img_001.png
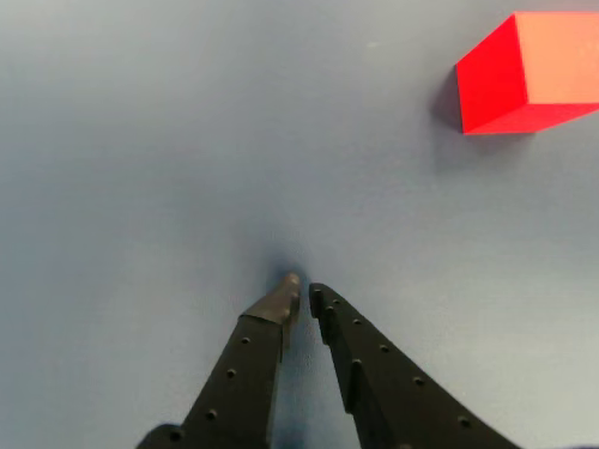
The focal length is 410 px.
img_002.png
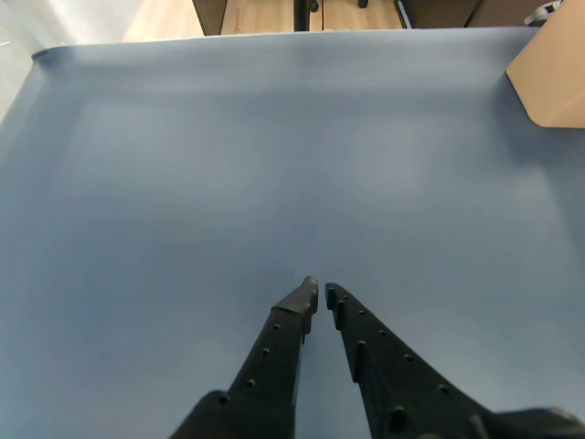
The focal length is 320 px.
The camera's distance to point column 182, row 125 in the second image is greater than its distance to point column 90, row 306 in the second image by 5.3 cm.
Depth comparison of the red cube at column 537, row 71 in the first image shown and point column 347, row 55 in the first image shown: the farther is point column 347, row 55 in the first image shown.
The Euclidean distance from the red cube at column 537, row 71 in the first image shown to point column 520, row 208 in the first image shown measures 5.2 cm.
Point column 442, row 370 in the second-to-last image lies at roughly 15.3 cm from the camera.
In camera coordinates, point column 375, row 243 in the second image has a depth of 18.3 cm.
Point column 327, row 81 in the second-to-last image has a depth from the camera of 16.2 cm.
